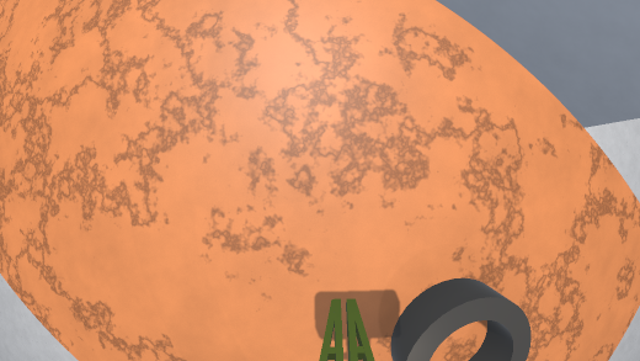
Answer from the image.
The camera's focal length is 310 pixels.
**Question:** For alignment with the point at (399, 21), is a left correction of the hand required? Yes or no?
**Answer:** no

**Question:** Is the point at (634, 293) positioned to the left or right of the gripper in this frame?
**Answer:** right

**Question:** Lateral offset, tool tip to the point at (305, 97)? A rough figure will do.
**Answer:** left: 21mm

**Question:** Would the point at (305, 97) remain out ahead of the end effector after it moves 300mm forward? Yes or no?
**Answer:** no

